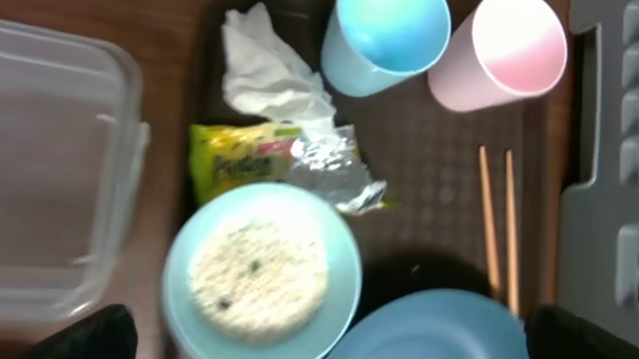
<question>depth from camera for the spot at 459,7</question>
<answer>Around 36.8 cm.</answer>
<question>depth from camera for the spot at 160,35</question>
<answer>Around 30.5 cm.</answer>
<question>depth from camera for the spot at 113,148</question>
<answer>Around 28.7 cm.</answer>
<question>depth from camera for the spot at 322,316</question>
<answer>Around 28.0 cm.</answer>
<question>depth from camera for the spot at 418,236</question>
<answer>Around 33.3 cm.</answer>
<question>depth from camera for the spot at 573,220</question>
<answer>Around 35.4 cm.</answer>
